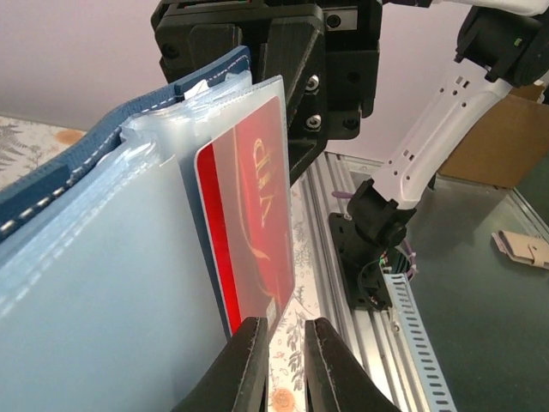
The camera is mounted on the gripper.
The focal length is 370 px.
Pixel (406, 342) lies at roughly 0.527 metres from the camera.
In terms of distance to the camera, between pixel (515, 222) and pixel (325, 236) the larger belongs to pixel (515, 222).
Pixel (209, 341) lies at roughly 0.105 metres from the camera.
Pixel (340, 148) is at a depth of 0.856 metres.
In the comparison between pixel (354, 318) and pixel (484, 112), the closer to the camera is pixel (484, 112).
